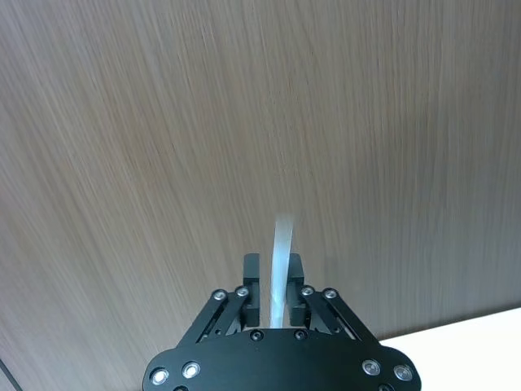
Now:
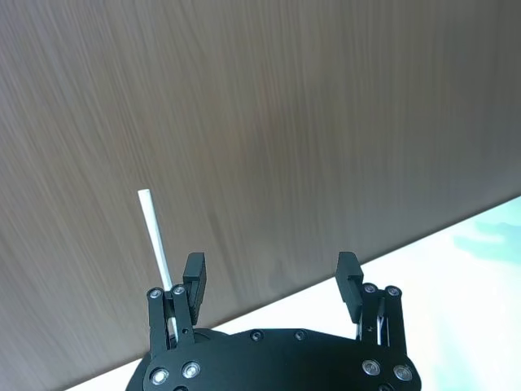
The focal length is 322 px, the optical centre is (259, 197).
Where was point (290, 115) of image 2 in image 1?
[415, 133]
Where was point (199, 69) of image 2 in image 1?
[309, 78]
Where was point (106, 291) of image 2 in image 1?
[187, 309]
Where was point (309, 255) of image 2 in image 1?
[415, 297]
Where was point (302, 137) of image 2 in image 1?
[427, 160]
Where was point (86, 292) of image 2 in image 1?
[169, 307]
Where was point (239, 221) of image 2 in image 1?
[337, 252]
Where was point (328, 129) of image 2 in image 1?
[463, 152]
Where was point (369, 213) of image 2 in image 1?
[502, 256]
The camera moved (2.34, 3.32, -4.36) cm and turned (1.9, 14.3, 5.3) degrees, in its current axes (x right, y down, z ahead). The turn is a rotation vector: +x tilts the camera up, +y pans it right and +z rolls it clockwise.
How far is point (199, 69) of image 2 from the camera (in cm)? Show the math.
In image 1: (309, 78)
Lens distortion: small
Corrected for the turn = (309, 78) rotated by (-1.9, -14.3, -5.3) degrees = (218, 90)
Disparity in y = 90 − 69 = 21 px
Pixels from centre = 90 − 197 = -107 px
Depth = (focal length × move down − pixels from centre × move ahead) ÷ disparity = (322 × 3.32 − (-107) × (-4.36)) ÷ 21 = (1069.04 − 466.52) ÷ 21 = 602.52 ÷ 21 = 28.7 cm
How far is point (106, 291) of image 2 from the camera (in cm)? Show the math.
In image 1: (187, 309)
Lens distortion: small
Corrected for the turn = (187, 309) rotated by (-1.9, -14.3, -5.3) degrees = (107, 343)
Disparity in y = 343 − 291 = 52 px
Pixels from centre = 343 − 197 = 146 px
Depth = (focal length × move down − pixels from centre × move ahead) ÷ disparity = (322 × 3.32 − 146 × (-4.36)) ÷ 52 = (1069.04 − (-636.56)) ÷ 52 = 1705.6 ÷ 52 = 32.8 cm
